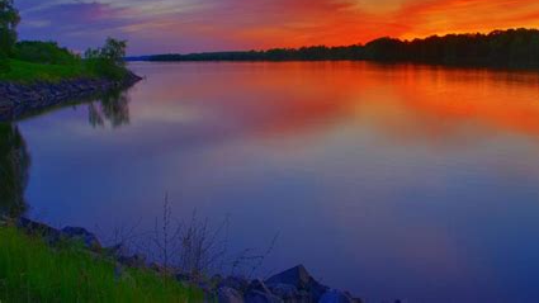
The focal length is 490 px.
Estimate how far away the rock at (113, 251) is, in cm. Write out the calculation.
Endpoints: (104, 252), (124, 245)
Actual size ≈ 34.2 cm
Size in pixels = √((124 − 104)² + (252 − 245)²) = 21 px
Depth = focal length × actual size / size in pixels = 490 × 34.2 / 21 = 798.0 cm
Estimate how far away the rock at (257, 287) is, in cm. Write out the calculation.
Endpoints: (245, 289), (270, 291)
Actual size ≈ 34.7 cm
Size in pixels = √((270 − 245)² + (291 − 289)²) = 25 px
Depth = focal length × actual size / size in pixels = 490 × 34.7 / 25 = 680.1 cm
